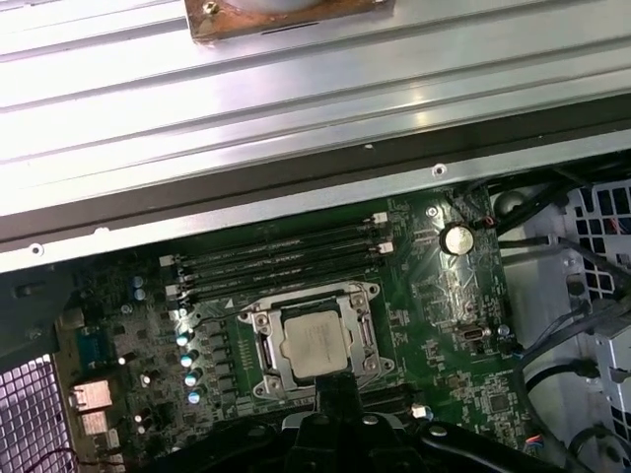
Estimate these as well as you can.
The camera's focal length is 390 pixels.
What's the range from the camera to the cpu cover at pixel (264,345)?
Answer:
It's 0.275 m away.
Compute the depth of the spot at pixel (527,24) in camera coordinates.
Answer:
The depth is 0.300 m.
Which of these two is further from the camera: the spot at pixel (49,218), the spot at pixel (542,384)?
Answer:
I'd go with the spot at pixel (542,384).
Depth to the spot at pixel (535,378), please.
Answer:
Its depth is about 0.287 m.
